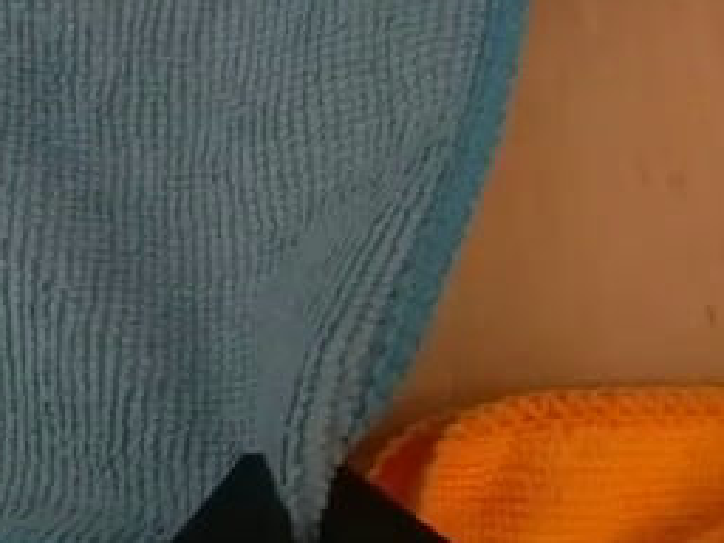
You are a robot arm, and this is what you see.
How far away from the viewer does pixel (623, 103) sit? (in centimetres) Digits only.
Answer: 14.2
What is the distance between the camera and pixel (615, 301)? (in centimetres) Digits only.
Answer: 14.0
Could you estimate how far pixel (663, 456) is from the camera? (in centimetres) Digits only.
Answer: 13.6
